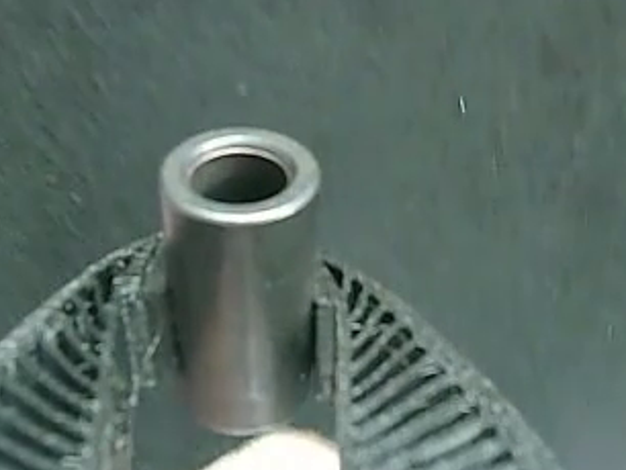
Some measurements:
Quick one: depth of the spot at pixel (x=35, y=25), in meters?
0.251
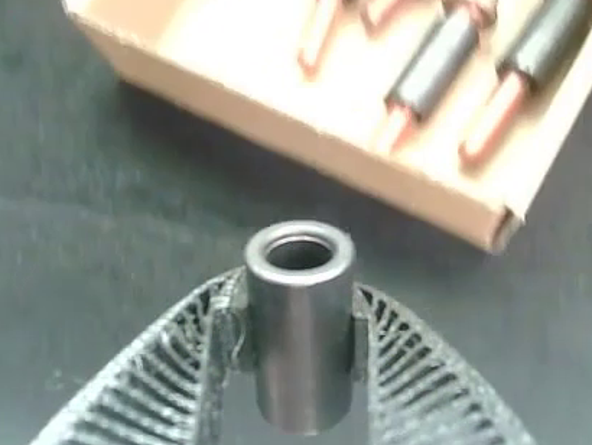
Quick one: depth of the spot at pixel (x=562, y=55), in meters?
0.205
